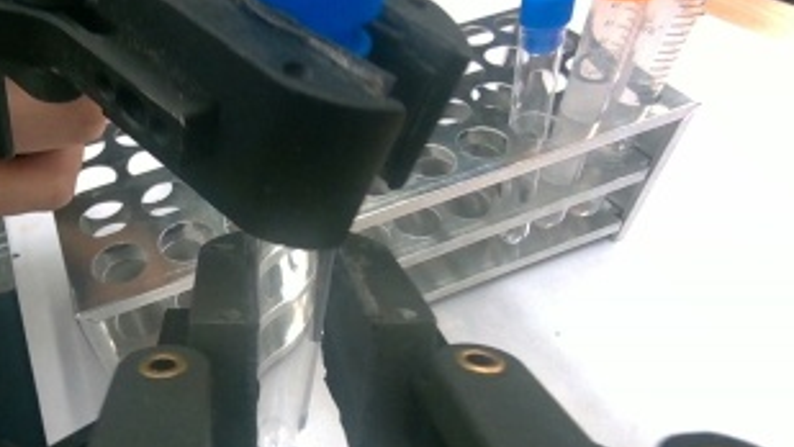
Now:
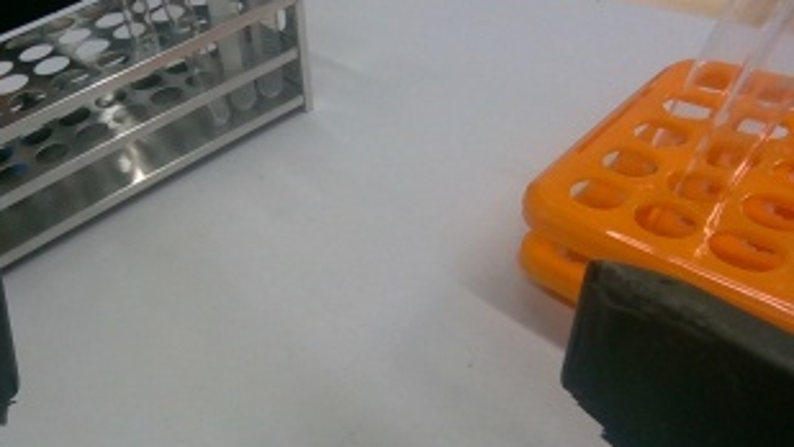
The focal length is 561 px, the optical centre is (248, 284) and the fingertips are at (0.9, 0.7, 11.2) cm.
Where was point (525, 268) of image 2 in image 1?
out of view
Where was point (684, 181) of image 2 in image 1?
out of view
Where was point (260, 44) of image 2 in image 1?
[603, 160]
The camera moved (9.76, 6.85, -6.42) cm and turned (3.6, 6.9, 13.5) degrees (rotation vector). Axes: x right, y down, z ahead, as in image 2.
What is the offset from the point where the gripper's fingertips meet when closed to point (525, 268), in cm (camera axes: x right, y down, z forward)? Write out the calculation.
In image 1: out of view, so can't triangulate
Depth ≈ 22.1 cm
Right of the camera = (x - centre x) · depth / focal length = (525 - 248) · 22.1 / 561 = 10.9 cm
Down from the camera = (y - centre y) · depth / focal length = (268 - 284) · 22.1 / 561 = -0.6 cm
Offset = (right, down, depth) - fingertips = (10.9, -0.6, 22.1) - (0.9, 0.7, 11.2) = (10.0, -1.3, 10.9) cm
Between the fingers? no
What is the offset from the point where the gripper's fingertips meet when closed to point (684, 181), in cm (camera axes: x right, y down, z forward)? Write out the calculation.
In image 1: out of view, so can't triangulate
Depth ≈ 19.2 cm
Right of the camera ≈ 15.1 cm
Down from the camera ≈ -3.6 cm
Offset = (right, down, depth) - fingertips = (15.1, -3.6, 19.2) - (0.9, 0.7, 11.2) = (14.2, -4.3, 8.0) cm
Between the fingers? no
